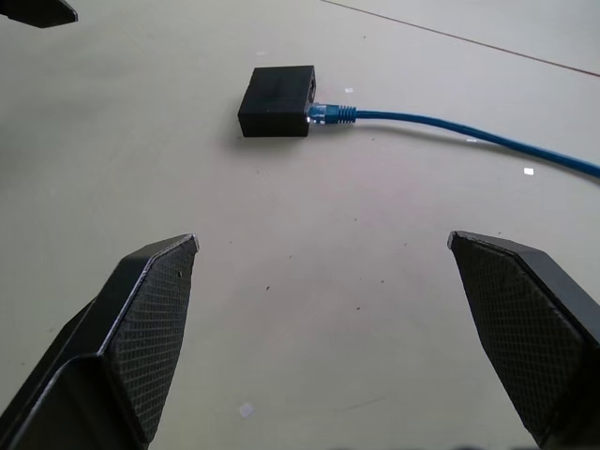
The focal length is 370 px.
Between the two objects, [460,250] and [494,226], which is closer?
[460,250]

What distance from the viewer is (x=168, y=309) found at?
3.12 inches

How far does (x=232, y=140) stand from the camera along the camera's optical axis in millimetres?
249

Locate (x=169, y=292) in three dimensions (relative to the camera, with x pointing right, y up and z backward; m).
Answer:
(-0.027, -0.015, -0.081)

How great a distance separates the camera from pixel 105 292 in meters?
0.066

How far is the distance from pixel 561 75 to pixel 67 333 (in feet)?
1.039

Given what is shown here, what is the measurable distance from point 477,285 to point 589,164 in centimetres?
16.1

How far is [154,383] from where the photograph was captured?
7.0cm

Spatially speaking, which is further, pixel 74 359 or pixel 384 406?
pixel 384 406

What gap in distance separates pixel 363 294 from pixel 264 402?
0.060 meters

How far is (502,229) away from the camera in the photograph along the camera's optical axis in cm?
17.8

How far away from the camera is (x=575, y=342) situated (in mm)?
58

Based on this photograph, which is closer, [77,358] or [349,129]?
[77,358]

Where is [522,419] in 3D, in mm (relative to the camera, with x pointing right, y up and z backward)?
(44, -37, -70)

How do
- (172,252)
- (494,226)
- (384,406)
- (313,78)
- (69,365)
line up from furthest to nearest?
1. (313,78)
2. (494,226)
3. (384,406)
4. (172,252)
5. (69,365)

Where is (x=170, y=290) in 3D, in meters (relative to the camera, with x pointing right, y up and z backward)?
(-0.028, -0.014, -0.081)

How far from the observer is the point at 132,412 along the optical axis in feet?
0.203

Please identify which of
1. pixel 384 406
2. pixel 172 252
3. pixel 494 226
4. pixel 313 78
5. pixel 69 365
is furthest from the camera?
pixel 313 78

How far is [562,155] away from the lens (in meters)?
0.200

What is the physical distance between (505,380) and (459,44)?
0.290m

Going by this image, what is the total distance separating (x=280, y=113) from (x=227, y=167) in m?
0.047

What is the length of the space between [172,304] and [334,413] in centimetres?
8.5

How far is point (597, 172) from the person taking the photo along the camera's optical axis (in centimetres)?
19.1
